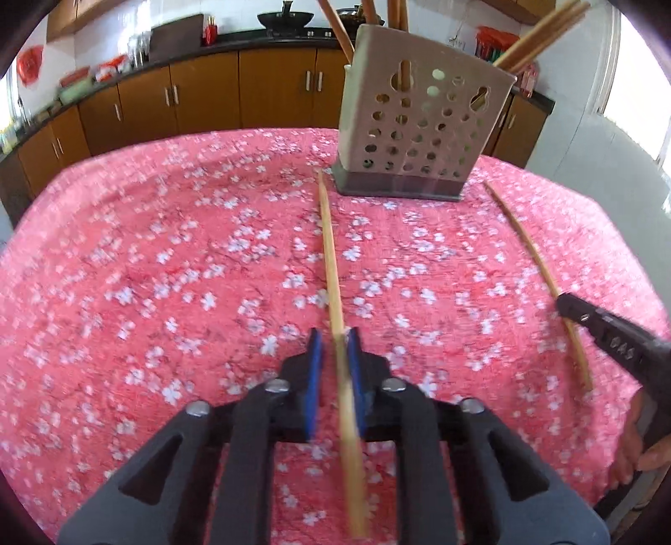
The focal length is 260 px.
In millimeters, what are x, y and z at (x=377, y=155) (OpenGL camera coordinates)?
(34, 93, -186)

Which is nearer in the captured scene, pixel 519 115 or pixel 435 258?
pixel 435 258

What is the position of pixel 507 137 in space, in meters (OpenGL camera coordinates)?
(1.117, 0.881, -1.209)

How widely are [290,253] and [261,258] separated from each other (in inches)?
0.76

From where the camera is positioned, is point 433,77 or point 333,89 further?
point 333,89

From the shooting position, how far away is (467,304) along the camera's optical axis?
0.151m

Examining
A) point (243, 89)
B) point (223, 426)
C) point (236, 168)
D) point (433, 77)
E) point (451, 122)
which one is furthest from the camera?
point (243, 89)

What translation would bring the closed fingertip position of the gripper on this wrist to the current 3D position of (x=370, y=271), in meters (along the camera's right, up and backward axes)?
(0.023, 0.036, -0.028)

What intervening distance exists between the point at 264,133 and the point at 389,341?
283mm

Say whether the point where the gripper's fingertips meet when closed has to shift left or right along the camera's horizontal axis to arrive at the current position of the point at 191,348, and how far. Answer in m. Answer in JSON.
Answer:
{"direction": "left", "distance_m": 0.074}

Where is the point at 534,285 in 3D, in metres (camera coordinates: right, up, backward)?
(0.171, -0.010, -0.171)

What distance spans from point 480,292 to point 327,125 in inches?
52.33

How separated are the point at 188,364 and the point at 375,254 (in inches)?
5.15

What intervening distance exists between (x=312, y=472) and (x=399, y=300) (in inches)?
4.12

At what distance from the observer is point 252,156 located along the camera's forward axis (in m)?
0.236

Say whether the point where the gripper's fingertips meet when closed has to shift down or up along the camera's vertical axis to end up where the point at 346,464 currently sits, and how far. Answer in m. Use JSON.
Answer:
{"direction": "down", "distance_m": 0.047}

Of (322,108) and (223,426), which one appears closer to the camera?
(223,426)

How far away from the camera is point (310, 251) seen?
0.541 feet

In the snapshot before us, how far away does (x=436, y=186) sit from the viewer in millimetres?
216

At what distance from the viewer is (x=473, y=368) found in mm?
123

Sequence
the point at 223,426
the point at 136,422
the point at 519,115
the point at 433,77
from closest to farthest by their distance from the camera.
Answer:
the point at 223,426, the point at 136,422, the point at 433,77, the point at 519,115

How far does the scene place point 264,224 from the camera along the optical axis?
0.177 m

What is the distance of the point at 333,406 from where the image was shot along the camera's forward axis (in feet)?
0.354

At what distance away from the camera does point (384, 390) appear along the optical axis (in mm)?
75

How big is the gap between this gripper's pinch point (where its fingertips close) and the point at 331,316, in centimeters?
1.3

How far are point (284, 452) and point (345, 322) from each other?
0.074 meters

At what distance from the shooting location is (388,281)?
156 millimetres
